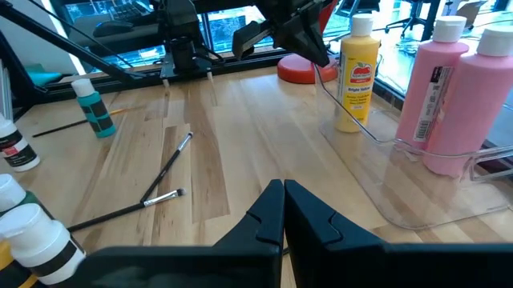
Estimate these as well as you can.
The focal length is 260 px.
Prompt: which way from the pink bottle near 441,51 is the gripper in the image, left or right?
Response: left

Prompt: Is the direct distance between the thin black paintbrush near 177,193 and the gripper's fingertips at most 10 cm?
Response: nope

Prompt: On screen, must the thin black paintbrush move down or up to reach the yellow bottle near 361,45?
Response: up

Prompt: If the gripper were moved 29 cm forward, would its fingertips stop short of the pink bottle near 441,51?
Response: nope

Prompt: If the gripper heads right from where it is now, is it moving away from the yellow bottle near 361,45?
Response: nope

Prompt: To drag the thin black paintbrush across to the pink bottle near 441,51, does it go up or down in the image?
Response: up

